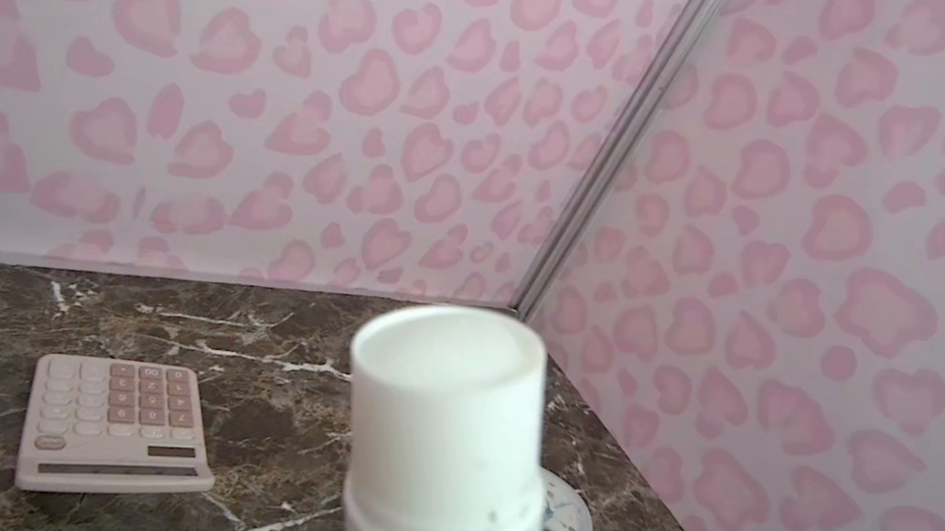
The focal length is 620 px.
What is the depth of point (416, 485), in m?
0.068
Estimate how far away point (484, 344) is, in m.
0.074
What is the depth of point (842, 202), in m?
0.695
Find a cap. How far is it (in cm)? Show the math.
Location: (445, 364)
Edges: (352, 420), (541, 424)
Apparent size = sqrt((541 - 352)^2 + (424 - 420)^2) = 189 px
True size: about 2.2 cm
Distance = focal length * true size / apparent size = 620 * 2.2 / 189 = 7.2 cm
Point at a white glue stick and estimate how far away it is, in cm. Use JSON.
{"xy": [445, 493], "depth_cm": 6.8}
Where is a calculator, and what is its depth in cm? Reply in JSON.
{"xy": [115, 417], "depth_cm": 45.2}
